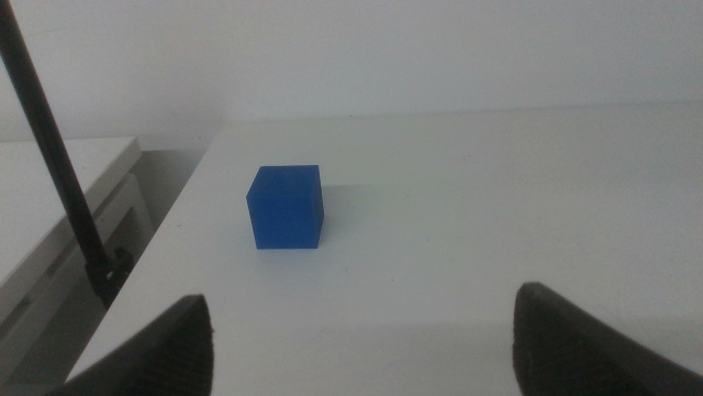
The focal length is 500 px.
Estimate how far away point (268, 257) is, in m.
0.390
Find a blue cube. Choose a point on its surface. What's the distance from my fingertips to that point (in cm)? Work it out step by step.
Where the fingertips would meet: at (367, 328), depth ≈ 11.9 cm
Blue cube: at (287, 207), depth ≈ 36.8 cm
Forward = object depth - fingertip depth = 36.8 - 11.9 = 24.9 cm
Right of the fingertips ≈ -5.1 cm
Down from the fingertips ≈ -2.4 cm
Distance = sqrt(forward^2 + right^2 + down^2) = sqrt(24.9^2 + (-5.1)^2 + (-2.4)^2) = 25.5 cm
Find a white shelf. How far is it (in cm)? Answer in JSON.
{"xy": [33, 204], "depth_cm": 48.7}
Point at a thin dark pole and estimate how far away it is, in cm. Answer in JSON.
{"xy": [55, 165], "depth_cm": 41.4}
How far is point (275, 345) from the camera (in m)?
0.311
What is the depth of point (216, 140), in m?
0.606
